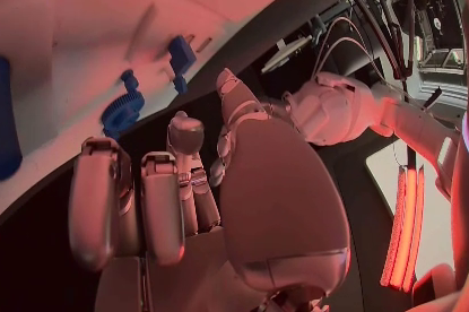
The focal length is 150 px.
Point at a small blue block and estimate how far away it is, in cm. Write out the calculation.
Position in the image: (182, 57)
Endpoints: (173, 39), (187, 70)
Size in pixels = √((187 - 173)² + (70 - 39)²) = 34 px
Actual size ≈ 3.0 cm
Distance = focal length · actual size / size in pixels = 150 · 3.0 / 34 = 13.2 cm
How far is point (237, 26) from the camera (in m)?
0.20
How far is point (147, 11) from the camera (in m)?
0.09
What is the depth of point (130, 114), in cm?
17.3
